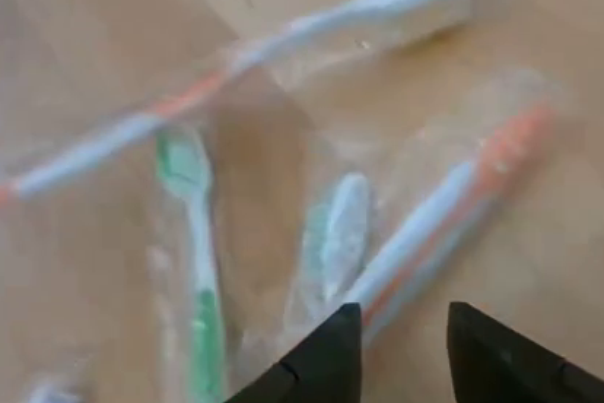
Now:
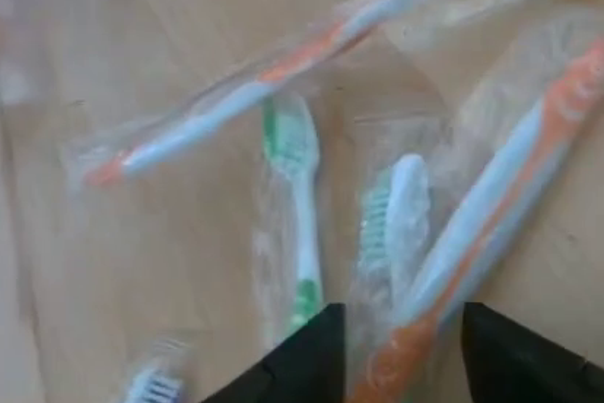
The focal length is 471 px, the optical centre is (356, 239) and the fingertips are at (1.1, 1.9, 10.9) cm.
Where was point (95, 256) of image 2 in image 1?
out of view
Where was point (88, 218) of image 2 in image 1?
out of view
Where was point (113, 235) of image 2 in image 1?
[2, 258]
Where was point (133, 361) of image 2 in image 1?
[26, 380]
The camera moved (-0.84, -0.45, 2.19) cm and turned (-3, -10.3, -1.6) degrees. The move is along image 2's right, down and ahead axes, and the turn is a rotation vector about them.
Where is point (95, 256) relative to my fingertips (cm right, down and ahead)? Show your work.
Same point in image 1: out of view, so can't triangulate
Depth by eye ≈ 19.9 cm
Right of the camera = (x − centre x) × depth ÷ focal length = (95 − 356) × 19.9 ÷ 471 = -11.0 cm
Down from the camera = (y − centre y) × depth ÷ focal length = (256 − 239) × 19.9 ÷ 471 = 0.7 cm
From the fingertips = (right, down, depth) − fingertips = (-11.0, 0.7, 19.9) − (1.1, 1.9, 10.9) = (-12.1, -1.2, 9.0) cm
Is that point where the fingertips would close? no
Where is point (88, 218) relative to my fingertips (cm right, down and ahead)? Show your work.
Same point in image 1: out of view, so can't triangulate
Depth by eye ≈ 20.8 cm
Right of the camera ≈ -12.0 cm
Down from the camera ≈ -1.0 cm
From the fingertips = (right, down, depth) − fingertips = (-12.0, -1.0, 20.8) − (1.1, 1.9, 10.9) = (-13.1, -2.9, 9.9) cm
Is that point where the fingertips would close? no
